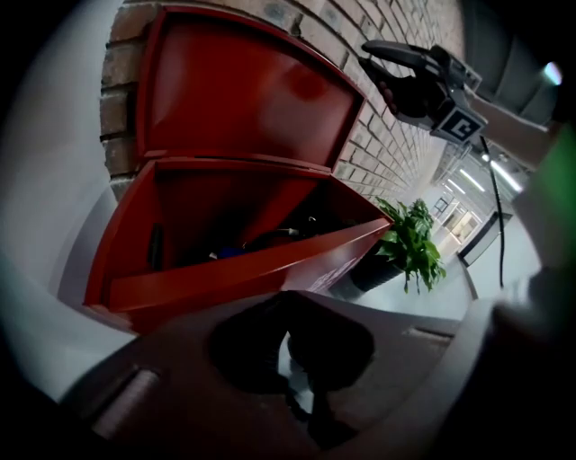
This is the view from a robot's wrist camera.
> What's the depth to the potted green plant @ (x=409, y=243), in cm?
51.6 centimetres
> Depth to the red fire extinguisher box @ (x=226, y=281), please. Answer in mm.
56 millimetres
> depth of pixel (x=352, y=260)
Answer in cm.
21.3 centimetres
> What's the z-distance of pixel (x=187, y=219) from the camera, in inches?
7.7 inches
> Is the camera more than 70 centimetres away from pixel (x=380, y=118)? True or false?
False
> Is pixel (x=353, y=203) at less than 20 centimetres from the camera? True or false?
False
